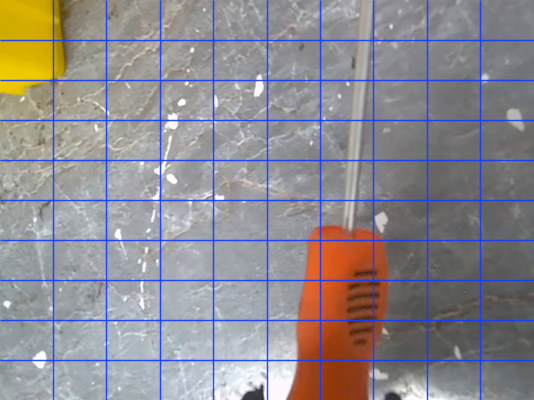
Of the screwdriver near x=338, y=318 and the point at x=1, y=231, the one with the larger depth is the point at x=1, y=231.
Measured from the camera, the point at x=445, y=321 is 5.0 inches away.
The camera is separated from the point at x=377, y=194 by 5.2 inches.
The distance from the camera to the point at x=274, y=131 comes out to 5.7 inches.
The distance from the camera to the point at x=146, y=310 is 6.8 inches.
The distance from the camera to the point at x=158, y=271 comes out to 6.6 inches.
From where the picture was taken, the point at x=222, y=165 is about 6.1 inches away.
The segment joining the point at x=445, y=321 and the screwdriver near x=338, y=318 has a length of 2.5 inches.
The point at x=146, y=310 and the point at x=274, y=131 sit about 3.3 inches from each other.
